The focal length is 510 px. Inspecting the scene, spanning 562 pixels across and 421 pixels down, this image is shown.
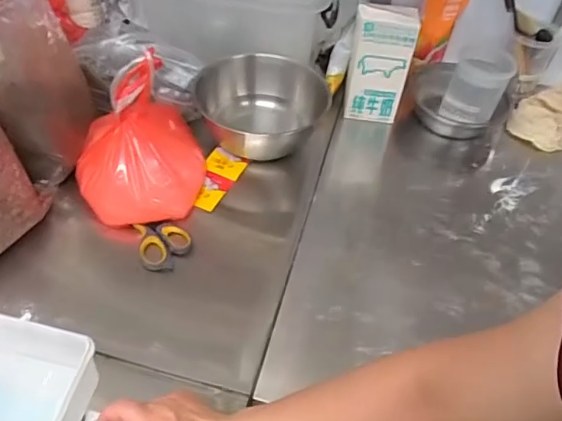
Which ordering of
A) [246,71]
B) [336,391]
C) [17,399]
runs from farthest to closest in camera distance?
[246,71]
[17,399]
[336,391]

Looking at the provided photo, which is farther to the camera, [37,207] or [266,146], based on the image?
[266,146]

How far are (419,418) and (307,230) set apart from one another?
38.7 cm

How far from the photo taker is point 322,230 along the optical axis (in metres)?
0.760

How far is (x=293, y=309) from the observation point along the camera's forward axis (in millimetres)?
670

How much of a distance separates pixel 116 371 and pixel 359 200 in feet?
1.466

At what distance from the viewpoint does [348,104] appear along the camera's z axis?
0.933 m

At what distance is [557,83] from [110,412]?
95.1 cm

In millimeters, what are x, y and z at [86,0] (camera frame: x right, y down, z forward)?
(-378, -409, 995)

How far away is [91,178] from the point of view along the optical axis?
2.358ft

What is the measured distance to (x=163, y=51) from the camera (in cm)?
88.1

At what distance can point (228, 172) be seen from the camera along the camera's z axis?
0.840 meters

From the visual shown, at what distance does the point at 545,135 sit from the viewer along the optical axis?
911 mm

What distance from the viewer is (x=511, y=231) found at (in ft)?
2.600

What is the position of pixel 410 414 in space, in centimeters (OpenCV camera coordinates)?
(10.2, 16.1, 40.3)

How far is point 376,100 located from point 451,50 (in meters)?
0.234

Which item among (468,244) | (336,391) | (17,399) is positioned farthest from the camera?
(468,244)

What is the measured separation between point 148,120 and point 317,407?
1.557 ft

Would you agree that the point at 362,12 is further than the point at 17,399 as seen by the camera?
Yes

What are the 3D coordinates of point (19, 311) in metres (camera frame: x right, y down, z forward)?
(-0.327, 0.127, 0.639)

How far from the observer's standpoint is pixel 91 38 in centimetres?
85.3

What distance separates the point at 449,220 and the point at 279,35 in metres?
0.429

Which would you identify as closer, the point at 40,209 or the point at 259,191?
the point at 40,209
